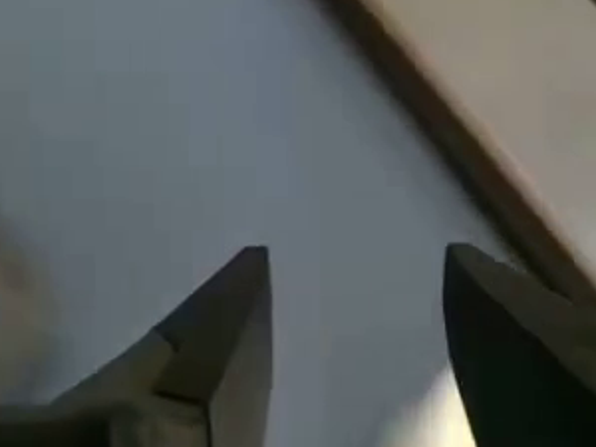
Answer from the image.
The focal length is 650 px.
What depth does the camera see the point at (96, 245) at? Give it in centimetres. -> 30.6 centimetres.
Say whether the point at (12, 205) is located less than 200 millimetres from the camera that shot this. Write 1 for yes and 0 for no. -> 0
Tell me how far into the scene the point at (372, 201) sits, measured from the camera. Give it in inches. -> 13.5 inches.
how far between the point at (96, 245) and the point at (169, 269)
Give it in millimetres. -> 37 millimetres.
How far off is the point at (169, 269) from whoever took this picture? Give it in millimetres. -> 309 millimetres.
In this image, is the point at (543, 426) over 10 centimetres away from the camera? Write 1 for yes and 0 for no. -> 0
